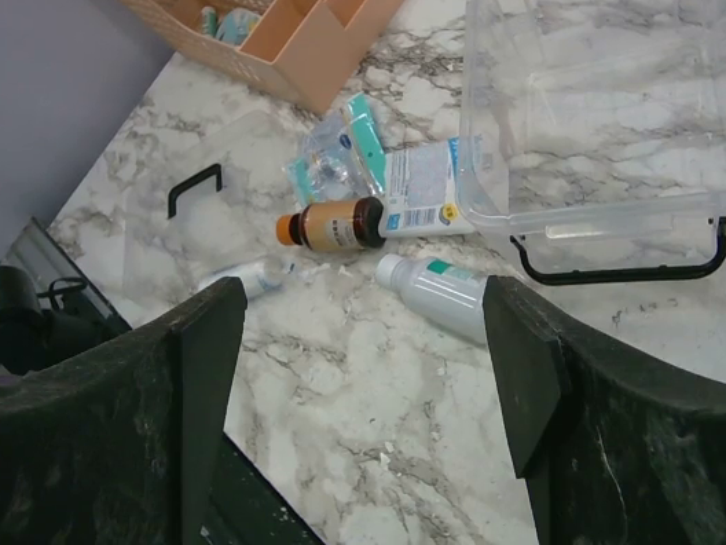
Prompt: How far are the tips of the gripper jaws from the small tube located at [257, 277]? (in inches) Digits only.
Response: 14.3

Prompt: Fingertips to the medicine kit located at [620, 77], what's the distance? (in inches) Digits only.
Response: 14.7

